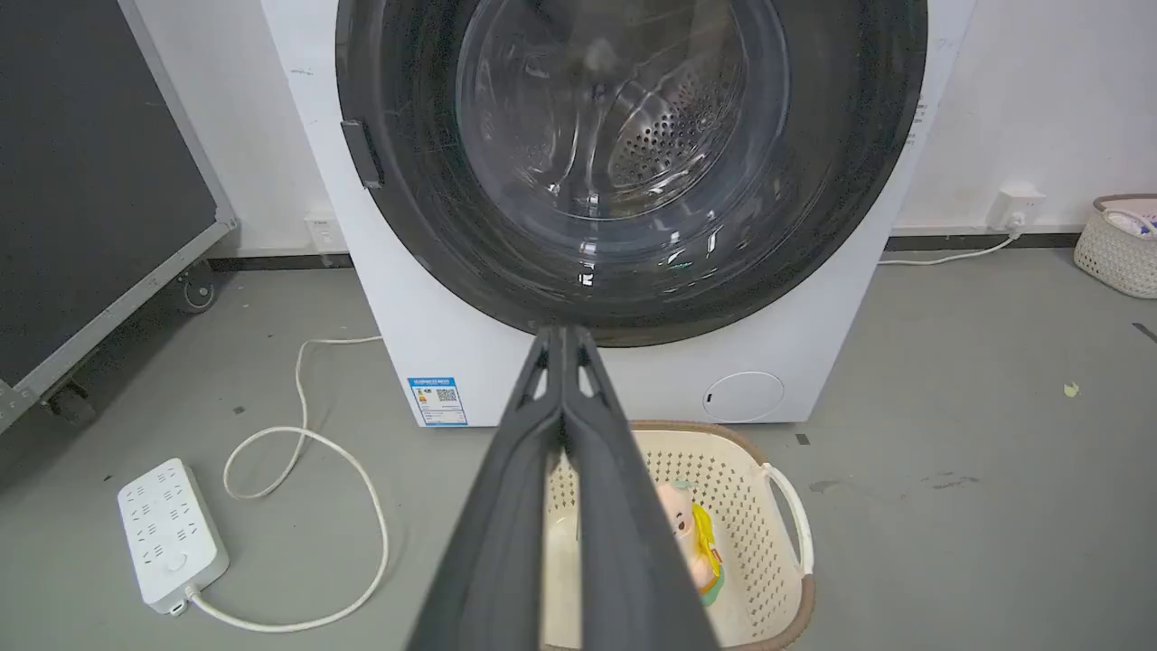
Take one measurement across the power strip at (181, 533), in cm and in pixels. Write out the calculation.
True size ≈ 10.8 cm
Edge pixels: (131, 555), (211, 521)
Apparent size = √((211 − 131)² + (555 − 521)²) = 87 px
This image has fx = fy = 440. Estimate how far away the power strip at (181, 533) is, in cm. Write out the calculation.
Distance = focal length × true size / apparent size = 440 × 10.8 / 87 = 54.6 cm
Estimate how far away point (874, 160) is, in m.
0.381
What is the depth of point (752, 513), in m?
0.499
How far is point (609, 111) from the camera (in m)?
0.446
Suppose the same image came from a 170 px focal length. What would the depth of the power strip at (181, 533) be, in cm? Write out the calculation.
Distance = focal length × true size / apparent size = 170 × 10.8 / 87 = 21.1 cm
